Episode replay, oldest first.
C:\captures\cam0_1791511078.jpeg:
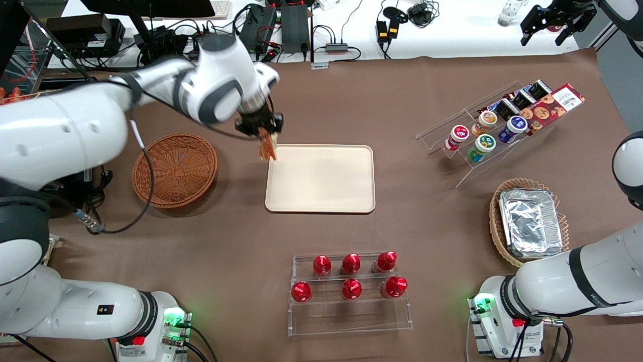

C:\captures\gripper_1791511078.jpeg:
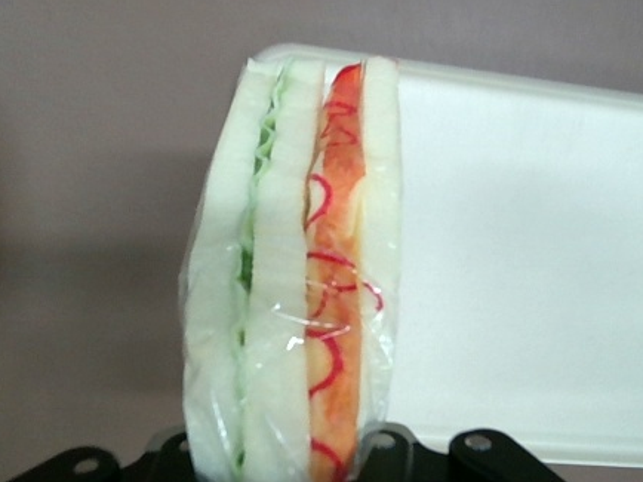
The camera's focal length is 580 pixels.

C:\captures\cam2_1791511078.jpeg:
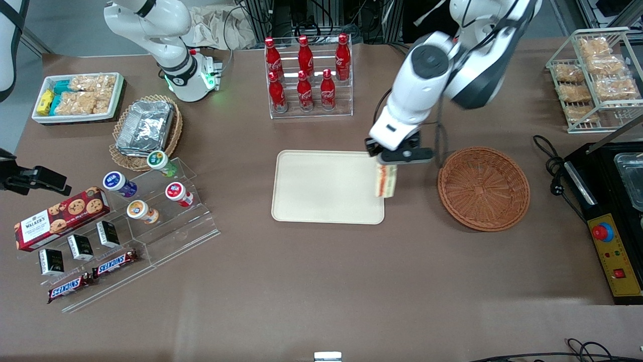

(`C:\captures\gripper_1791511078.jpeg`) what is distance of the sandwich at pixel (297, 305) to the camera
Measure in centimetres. 10.9 cm.
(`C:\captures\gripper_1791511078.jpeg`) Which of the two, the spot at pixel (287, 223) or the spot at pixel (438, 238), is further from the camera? The spot at pixel (438, 238).
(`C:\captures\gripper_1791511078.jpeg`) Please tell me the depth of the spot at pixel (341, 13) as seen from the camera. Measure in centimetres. 37.1 cm.
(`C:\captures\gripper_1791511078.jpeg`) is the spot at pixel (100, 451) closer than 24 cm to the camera Yes.
